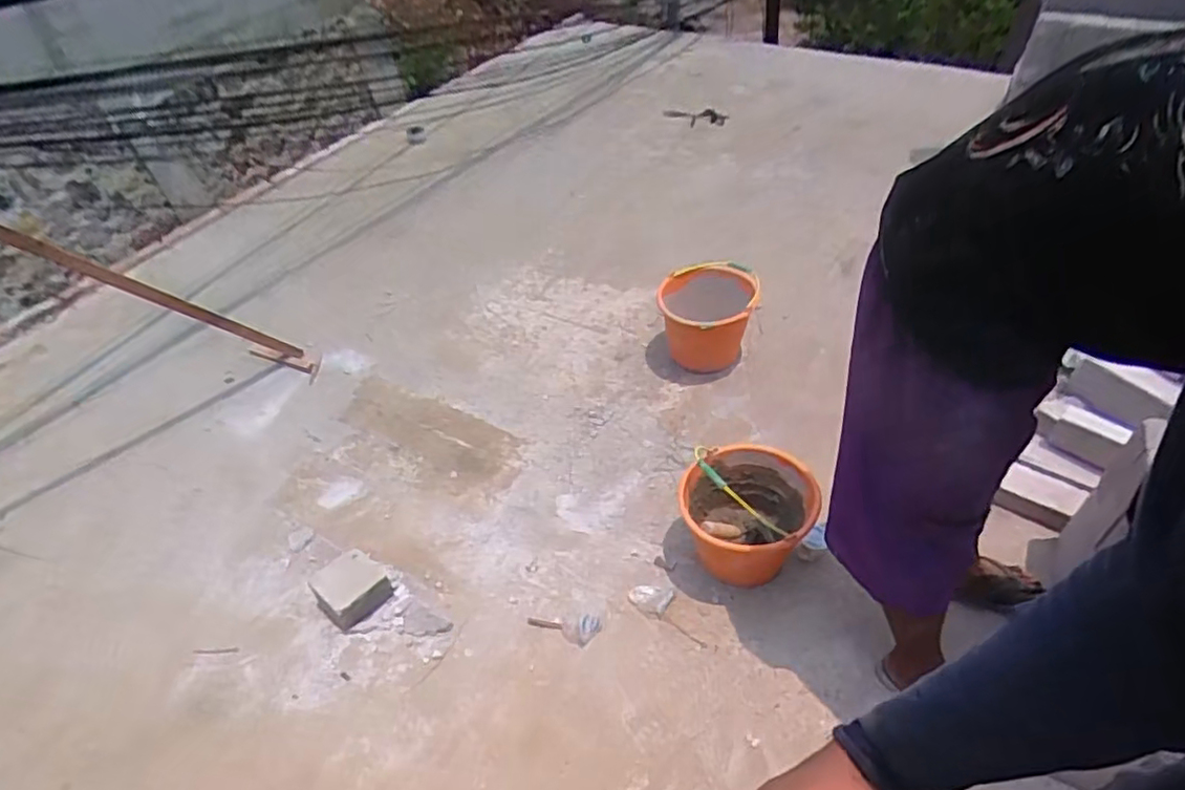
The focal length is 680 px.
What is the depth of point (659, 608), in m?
1.511
